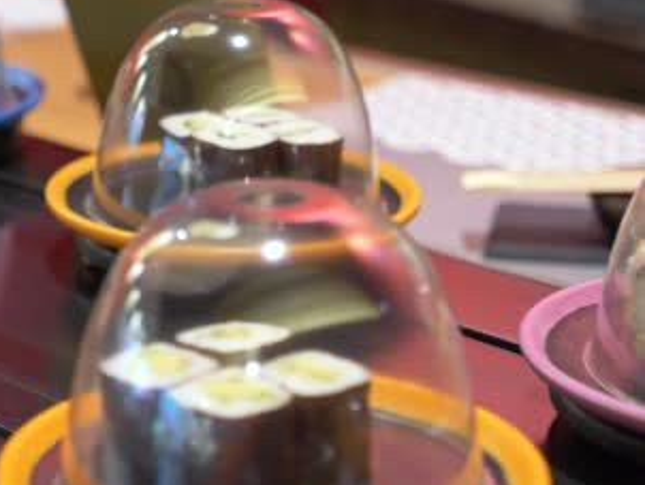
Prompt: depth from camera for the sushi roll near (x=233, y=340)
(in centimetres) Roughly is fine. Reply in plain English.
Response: 76 cm or so.

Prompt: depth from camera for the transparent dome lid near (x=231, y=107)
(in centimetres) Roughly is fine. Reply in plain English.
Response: 96 cm or so.

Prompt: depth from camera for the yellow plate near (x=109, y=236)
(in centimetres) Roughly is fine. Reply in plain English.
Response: 92 cm or so.

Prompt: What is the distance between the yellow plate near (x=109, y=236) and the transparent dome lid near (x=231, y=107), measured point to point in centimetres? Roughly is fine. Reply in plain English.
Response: About 8 cm, straight-line.

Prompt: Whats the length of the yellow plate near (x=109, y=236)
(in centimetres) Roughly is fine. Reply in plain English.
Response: Roughly 15 cm.

